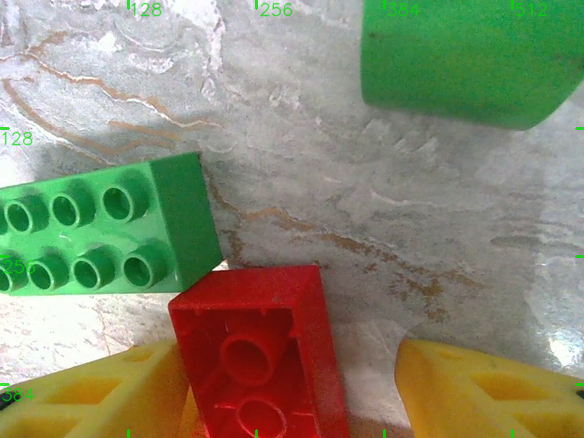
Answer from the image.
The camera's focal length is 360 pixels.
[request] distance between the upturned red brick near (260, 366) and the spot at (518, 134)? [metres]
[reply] 0.076
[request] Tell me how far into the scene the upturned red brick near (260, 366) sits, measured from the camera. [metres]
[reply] 0.085
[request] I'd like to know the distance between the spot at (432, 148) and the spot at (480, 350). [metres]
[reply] 0.050
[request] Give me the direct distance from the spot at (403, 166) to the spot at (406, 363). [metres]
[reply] 0.049
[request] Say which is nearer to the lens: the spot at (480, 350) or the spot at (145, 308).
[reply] spot at (480, 350)
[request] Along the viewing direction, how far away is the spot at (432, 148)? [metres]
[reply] 0.077
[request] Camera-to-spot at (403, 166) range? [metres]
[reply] 0.079
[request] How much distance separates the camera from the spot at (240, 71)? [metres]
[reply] 0.085
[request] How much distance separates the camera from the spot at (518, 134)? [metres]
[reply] 0.071
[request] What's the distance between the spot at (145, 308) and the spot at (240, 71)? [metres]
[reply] 0.080
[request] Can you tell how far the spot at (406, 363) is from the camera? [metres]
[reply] 0.089
